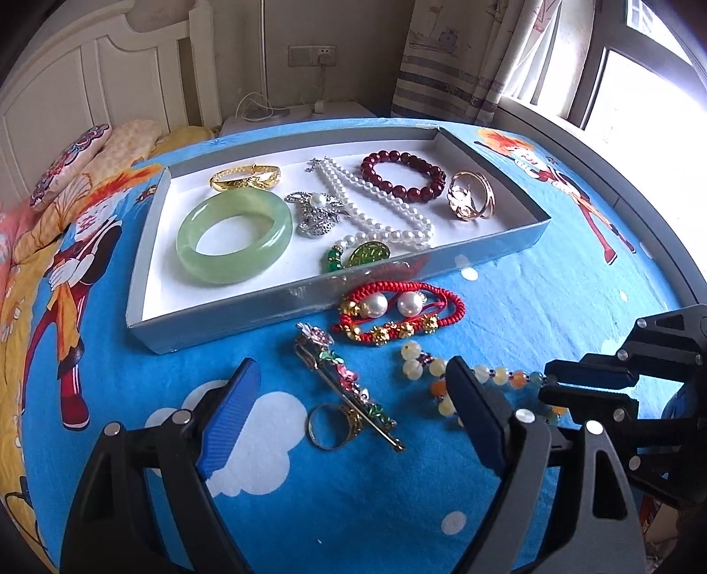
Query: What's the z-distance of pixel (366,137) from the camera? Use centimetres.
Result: 25 cm
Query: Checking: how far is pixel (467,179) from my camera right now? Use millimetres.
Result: 244 mm
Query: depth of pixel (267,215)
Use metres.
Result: 0.18 m
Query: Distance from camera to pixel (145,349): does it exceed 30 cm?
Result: No
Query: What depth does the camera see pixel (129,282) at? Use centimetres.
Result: 15 cm
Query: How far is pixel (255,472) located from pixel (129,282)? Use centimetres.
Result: 16 cm
